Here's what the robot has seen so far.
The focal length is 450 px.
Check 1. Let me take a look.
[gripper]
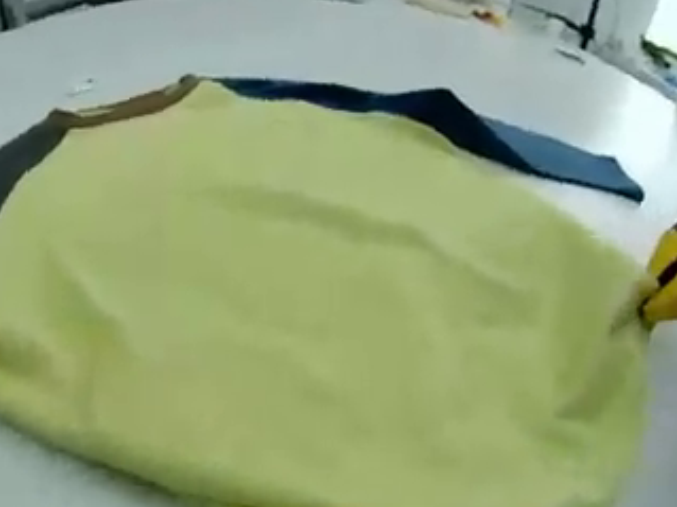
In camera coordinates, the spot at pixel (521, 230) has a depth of 0.257 metres.
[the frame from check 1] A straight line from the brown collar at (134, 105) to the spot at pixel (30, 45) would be 0.447 metres long.
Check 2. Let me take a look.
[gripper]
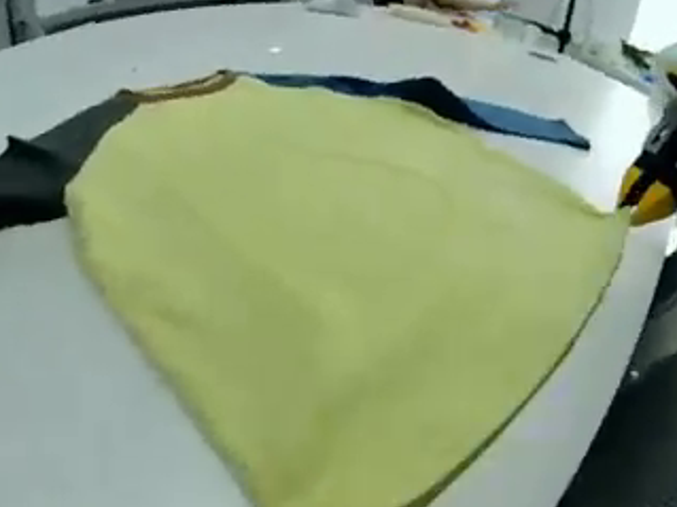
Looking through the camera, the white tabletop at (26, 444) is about 0.127 metres away.
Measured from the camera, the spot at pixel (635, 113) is 0.958 metres away.
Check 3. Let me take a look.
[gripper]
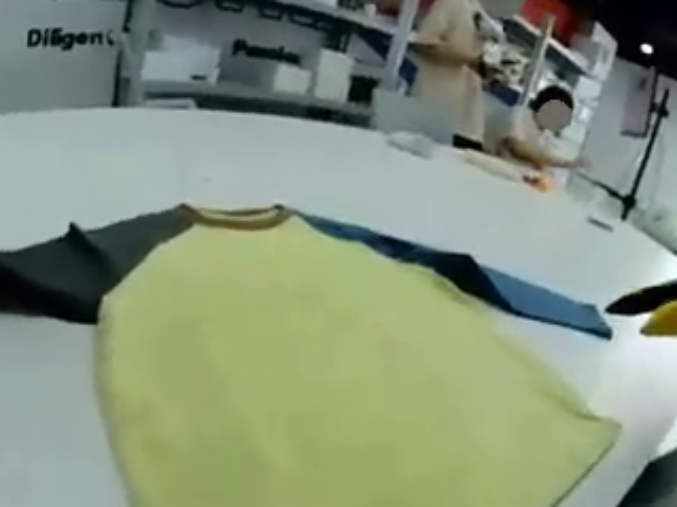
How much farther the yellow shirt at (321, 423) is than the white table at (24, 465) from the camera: 0.087 metres.
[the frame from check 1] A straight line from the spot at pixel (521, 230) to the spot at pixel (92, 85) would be 0.400 metres long.
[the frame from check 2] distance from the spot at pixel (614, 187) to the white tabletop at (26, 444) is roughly 0.536 metres
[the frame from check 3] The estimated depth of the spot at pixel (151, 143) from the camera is 0.732 metres.
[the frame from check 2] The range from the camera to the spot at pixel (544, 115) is 0.593 metres.
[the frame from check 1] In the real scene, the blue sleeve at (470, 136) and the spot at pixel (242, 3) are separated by 0.681 metres, point to point.
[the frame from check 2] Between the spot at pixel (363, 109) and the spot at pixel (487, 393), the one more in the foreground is the spot at pixel (487, 393).
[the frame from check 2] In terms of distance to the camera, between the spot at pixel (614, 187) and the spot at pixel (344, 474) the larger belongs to the spot at pixel (614, 187).
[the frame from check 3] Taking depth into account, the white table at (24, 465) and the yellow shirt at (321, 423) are 0.171 metres apart.
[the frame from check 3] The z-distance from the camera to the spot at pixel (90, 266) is 0.333 metres.
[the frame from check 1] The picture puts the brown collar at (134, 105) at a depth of 0.321 metres.
